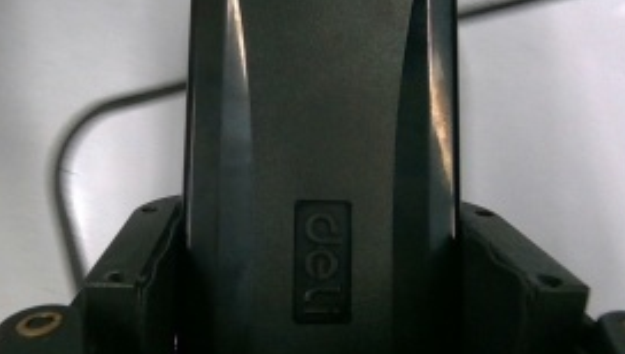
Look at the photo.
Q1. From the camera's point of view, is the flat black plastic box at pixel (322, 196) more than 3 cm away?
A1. yes

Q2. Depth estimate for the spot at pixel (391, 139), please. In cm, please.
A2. The spot at pixel (391, 139) lies at roughly 8.1 cm from the camera.

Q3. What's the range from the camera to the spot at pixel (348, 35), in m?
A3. Seen from the camera, the spot at pixel (348, 35) lies at a depth of 0.081 m.

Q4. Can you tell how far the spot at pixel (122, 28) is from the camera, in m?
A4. The depth of the spot at pixel (122, 28) is 0.119 m.

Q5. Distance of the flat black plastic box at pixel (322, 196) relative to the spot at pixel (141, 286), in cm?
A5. The estimated distance from the flat black plastic box at pixel (322, 196) to the spot at pixel (141, 286) is 3.1 cm.

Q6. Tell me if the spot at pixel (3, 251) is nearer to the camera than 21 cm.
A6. yes

